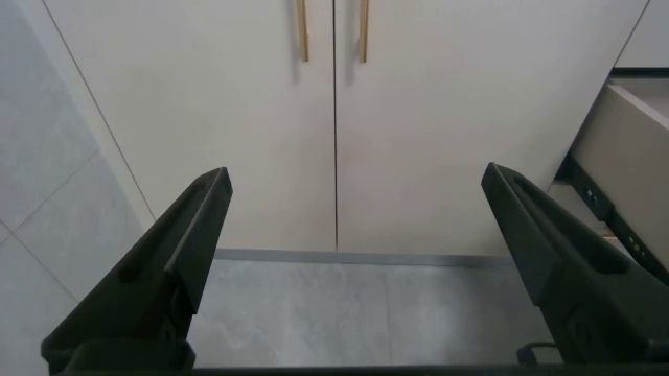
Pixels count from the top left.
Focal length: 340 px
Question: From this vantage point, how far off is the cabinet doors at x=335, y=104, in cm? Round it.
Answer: That's 55 cm.

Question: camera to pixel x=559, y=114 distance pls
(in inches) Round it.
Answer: It's about 21 in away.

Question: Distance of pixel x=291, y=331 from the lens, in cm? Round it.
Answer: The depth is 75 cm.

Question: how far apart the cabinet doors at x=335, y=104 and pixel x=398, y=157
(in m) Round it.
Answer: I'd say 0.15 m.

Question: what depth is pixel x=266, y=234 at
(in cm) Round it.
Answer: I'd estimate 75 cm.

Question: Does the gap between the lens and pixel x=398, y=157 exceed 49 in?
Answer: No.

